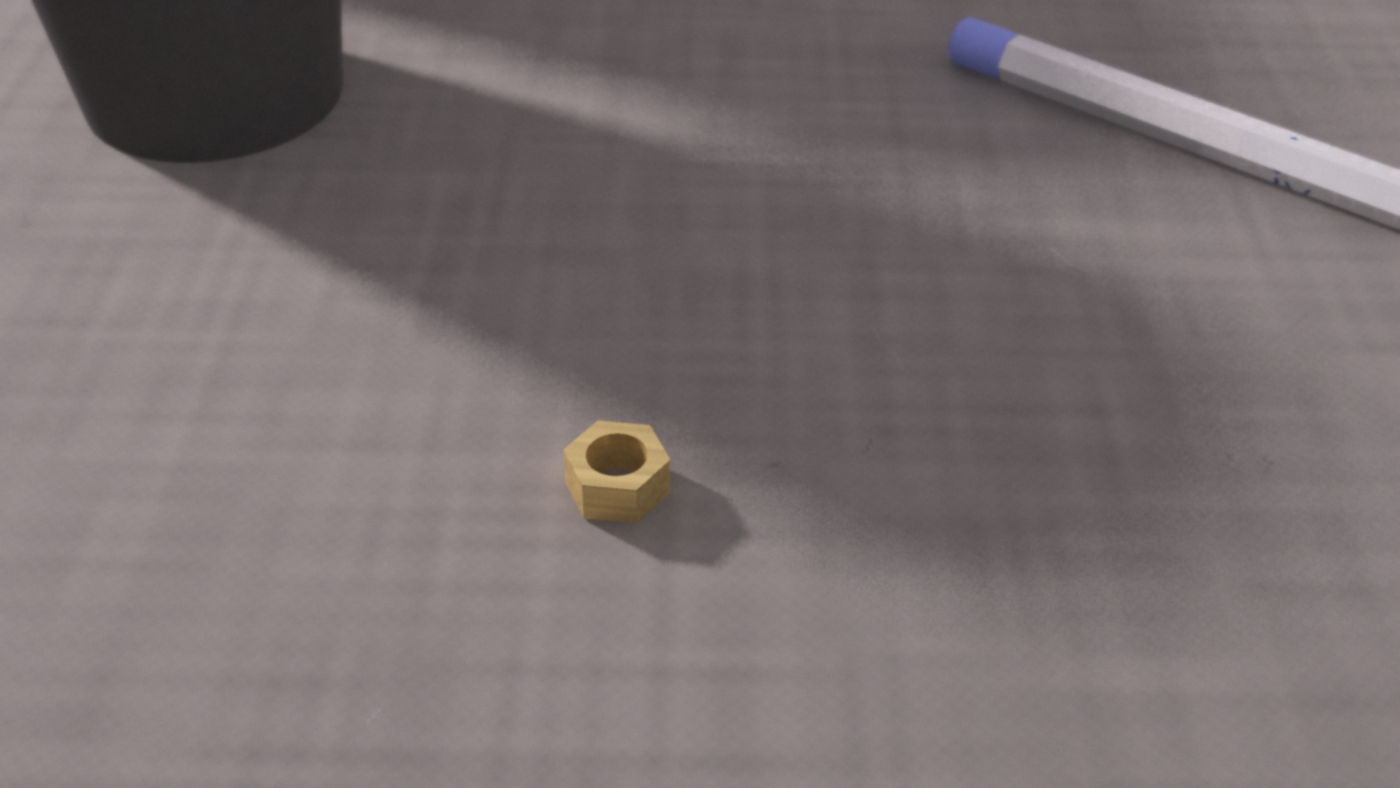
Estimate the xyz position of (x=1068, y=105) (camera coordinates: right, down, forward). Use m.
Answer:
(0.070, -0.055, 0.295)

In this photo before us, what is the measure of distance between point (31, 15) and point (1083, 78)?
0.690ft

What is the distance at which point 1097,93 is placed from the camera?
287 millimetres

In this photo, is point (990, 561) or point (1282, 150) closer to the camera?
point (990, 561)

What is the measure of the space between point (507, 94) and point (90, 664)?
5.61 inches

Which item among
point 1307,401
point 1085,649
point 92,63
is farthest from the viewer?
point 92,63

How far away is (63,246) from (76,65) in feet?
0.11

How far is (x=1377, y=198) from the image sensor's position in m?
0.26

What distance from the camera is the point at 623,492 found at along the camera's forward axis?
0.685ft

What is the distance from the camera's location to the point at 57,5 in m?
0.26

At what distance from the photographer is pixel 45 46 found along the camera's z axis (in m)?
0.31

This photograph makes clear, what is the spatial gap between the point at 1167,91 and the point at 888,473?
108 mm

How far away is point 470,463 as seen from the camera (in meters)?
0.22

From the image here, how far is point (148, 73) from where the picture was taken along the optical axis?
0.862ft

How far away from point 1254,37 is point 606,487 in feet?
0.61

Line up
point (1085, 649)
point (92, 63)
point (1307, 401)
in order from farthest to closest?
point (92, 63)
point (1307, 401)
point (1085, 649)

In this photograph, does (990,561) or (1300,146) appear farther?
(1300,146)

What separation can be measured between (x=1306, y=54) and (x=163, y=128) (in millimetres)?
220

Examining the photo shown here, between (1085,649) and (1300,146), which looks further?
(1300,146)

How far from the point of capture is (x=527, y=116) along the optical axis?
0.954 ft

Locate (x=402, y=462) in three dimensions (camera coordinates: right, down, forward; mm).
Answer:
(-42, 10, 221)

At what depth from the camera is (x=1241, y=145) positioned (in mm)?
275

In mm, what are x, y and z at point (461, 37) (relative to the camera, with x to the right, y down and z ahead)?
(-48, -72, 313)
